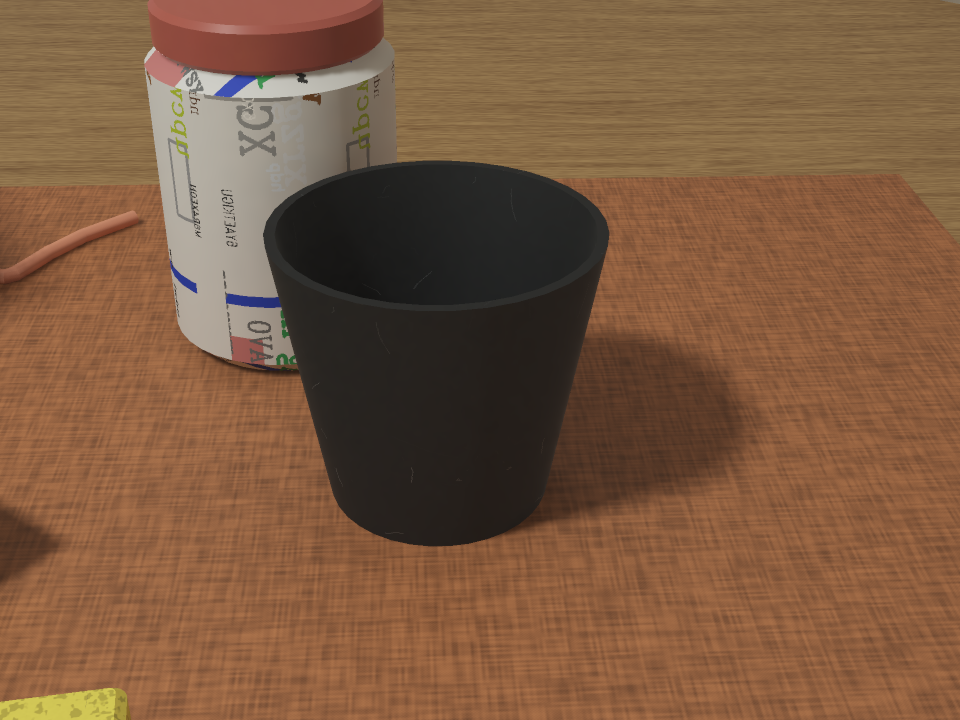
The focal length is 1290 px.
Could you tell me how far apart the jar near (256, 144) and the cup near (437, 378) really are? Roughly is fine. Answer: Estimated: 11 cm.
Could you tell me how far apart pixel (422, 156) and pixel (389, 432) really are? Roughly is fine. Answer: Estimated: 204 cm.
Could you tell me how far apart pixel (454, 182) and pixel (793, 402) really are? Roughly is fine. Answer: Estimated: 14 cm.
Could you tell me how far apart pixel (375, 460) and pixel (439, 149) really are? Roughly is fine. Answer: Estimated: 206 cm.
Is the cup near (437, 378) or the jar near (256, 144) the nearer one? Answer: The cup is closer.
